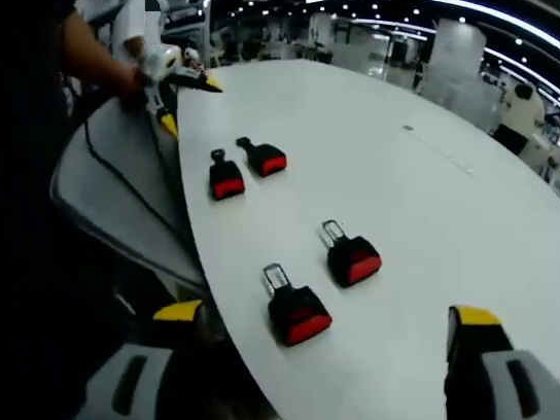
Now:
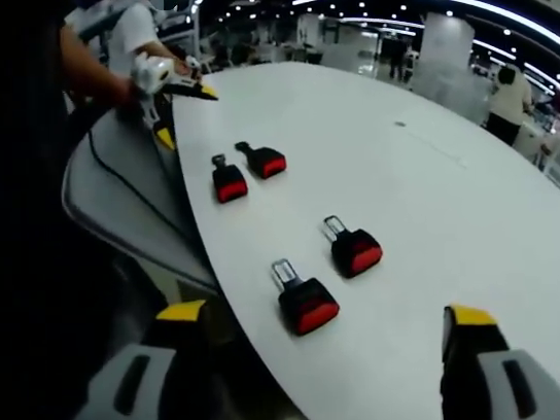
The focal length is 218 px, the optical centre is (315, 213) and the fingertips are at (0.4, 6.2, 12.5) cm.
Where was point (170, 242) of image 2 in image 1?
[162, 240]
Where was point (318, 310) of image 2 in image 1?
[309, 321]
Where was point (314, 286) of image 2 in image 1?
[306, 295]
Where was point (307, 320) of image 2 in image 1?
[296, 331]
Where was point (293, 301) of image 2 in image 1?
[284, 310]
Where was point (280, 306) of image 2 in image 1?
[269, 314]
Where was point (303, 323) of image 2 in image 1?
[292, 334]
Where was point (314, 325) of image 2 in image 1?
[304, 337]
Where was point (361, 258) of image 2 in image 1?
[359, 268]
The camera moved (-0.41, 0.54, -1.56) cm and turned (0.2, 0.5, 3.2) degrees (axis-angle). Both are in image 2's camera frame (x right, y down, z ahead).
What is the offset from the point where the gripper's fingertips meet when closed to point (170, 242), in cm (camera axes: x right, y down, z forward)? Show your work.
Match in image 1: (162, 240)
Lens distortion: too large to triangulate
Depth ≈ 21.9 cm
Right of the camera ≈ -17.5 cm
Down from the camera ≈ 3.5 cm
From the fingertips = (right, down, depth) − fingertips = (-17.5, 3.5, 21.9) − (0.4, 6.2, 12.5) = (-17.9, -2.7, 9.4) cm
Between the fingers? no
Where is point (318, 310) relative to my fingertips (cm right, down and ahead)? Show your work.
Match in image 1: (309, 321)
Lens distortion: too large to triangulate
Depth ≈ 19.3 cm
Right of the camera ≈ 0.3 cm
Down from the camera ≈ 9.2 cm
From the fingertips = (right, down, depth) − fingertips = (0.3, 9.2, 19.3) − (0.4, 6.2, 12.5) = (-0.1, 3.0, 6.8) cm
Between the fingers? no
